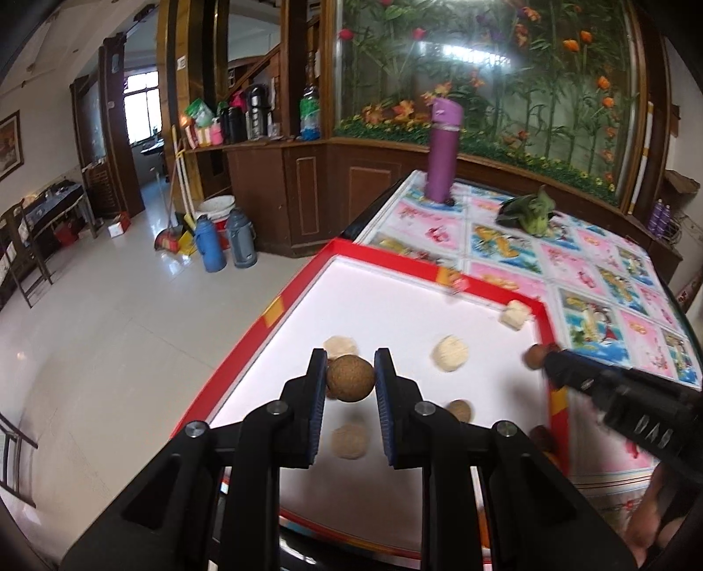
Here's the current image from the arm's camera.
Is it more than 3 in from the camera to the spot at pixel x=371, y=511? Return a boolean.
true
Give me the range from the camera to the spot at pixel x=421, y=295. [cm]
28.7
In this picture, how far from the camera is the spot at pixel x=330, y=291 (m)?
0.281
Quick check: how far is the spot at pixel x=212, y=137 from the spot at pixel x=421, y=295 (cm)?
171.7
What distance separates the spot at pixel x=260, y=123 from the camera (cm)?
142.1
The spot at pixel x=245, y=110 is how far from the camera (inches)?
53.8
